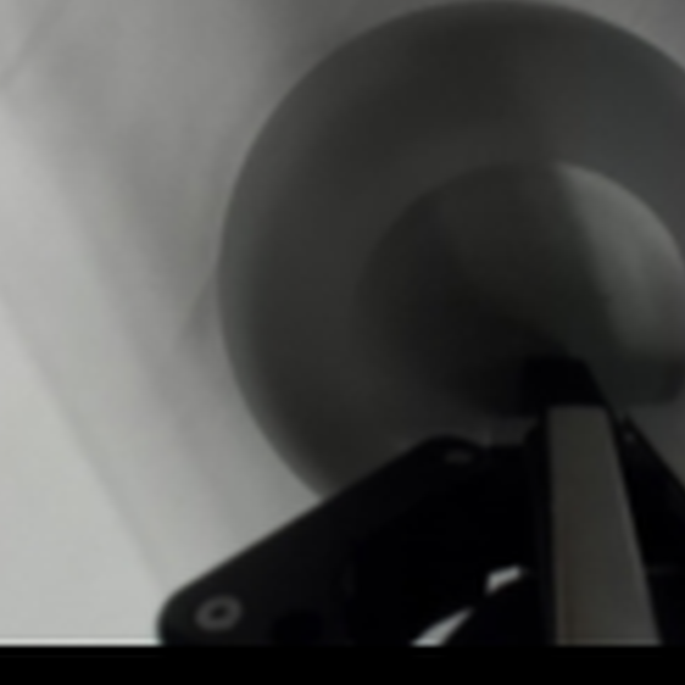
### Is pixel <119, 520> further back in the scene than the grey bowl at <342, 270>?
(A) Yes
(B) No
A

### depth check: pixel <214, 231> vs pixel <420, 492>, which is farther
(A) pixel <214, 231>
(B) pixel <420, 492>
A

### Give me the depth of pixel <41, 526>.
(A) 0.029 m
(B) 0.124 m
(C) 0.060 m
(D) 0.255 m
D

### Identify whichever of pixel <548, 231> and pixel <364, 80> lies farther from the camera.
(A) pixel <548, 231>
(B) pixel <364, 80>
B

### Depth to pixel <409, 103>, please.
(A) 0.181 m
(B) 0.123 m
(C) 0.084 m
A

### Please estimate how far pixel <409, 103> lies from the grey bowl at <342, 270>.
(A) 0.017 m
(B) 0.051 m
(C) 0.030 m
B

